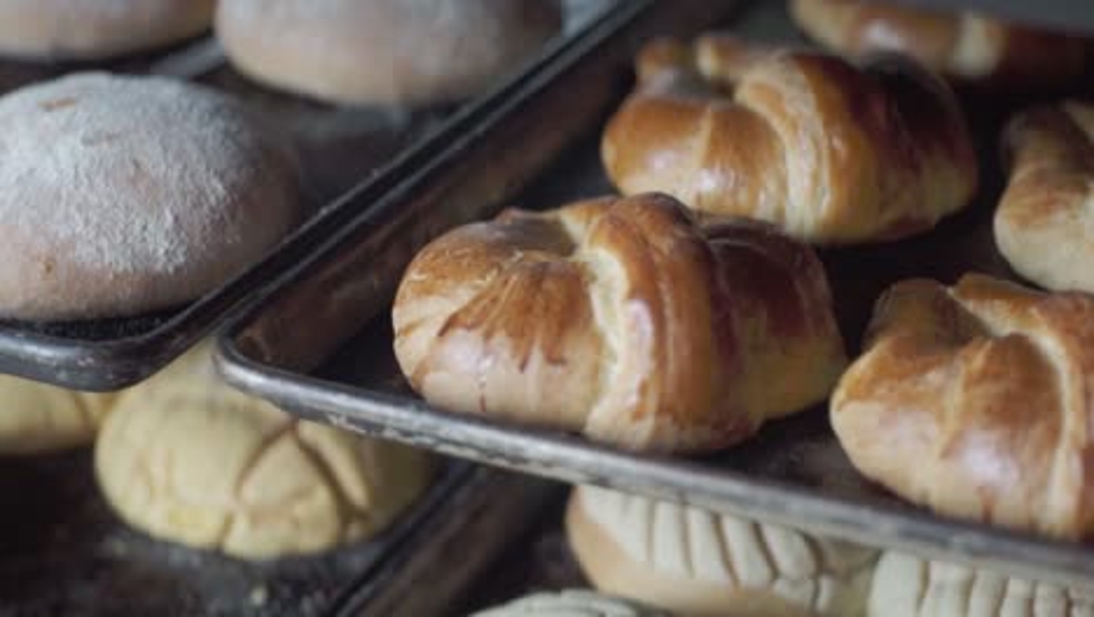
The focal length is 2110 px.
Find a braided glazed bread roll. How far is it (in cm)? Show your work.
Pixel: (618, 321)
Endpoints: (393, 312), (838, 335)
Apparent span = √((838 - 393)² + (335 - 312)²) = 446 px
Actual span ≈ 12.0 cm
Depth = focal length · actual span / apparent span = 2110 · 12.0 / 446 = 56.8 cm
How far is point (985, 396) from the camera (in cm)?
53.7
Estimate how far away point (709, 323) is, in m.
0.560
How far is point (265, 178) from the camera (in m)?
0.689
